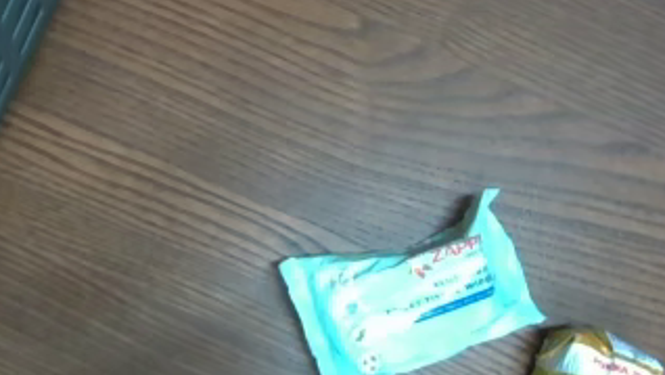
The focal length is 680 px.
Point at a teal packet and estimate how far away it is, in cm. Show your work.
Position in the image: (396, 309)
Endpoints: (307, 338), (516, 258)
Span in pixels = √((516 − 307)² + (338 − 258)²) = 224 px
True span ≈ 12.3 cm
Distance from the camera = focal length × true span / span in pixels = 680 × 12.3 / 224 = 37.3 cm
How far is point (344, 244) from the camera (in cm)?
38.0
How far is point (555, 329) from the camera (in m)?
0.387
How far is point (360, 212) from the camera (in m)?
0.381
